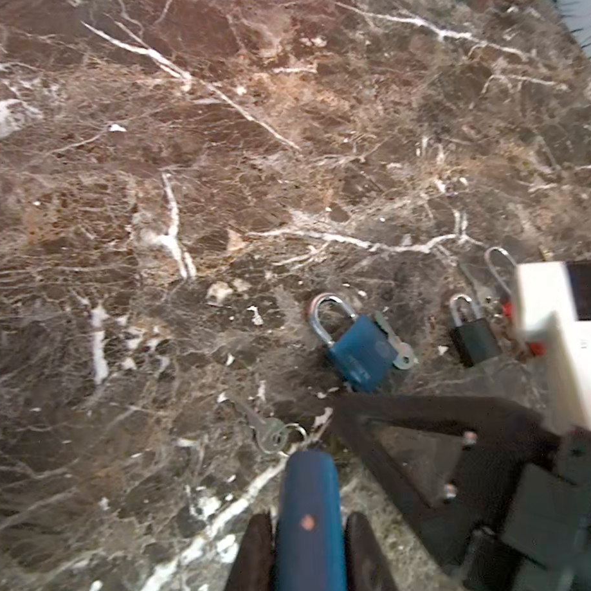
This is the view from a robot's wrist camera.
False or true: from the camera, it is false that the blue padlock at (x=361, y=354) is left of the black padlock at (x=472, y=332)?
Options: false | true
false

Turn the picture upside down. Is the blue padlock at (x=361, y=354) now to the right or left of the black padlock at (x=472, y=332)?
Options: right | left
right

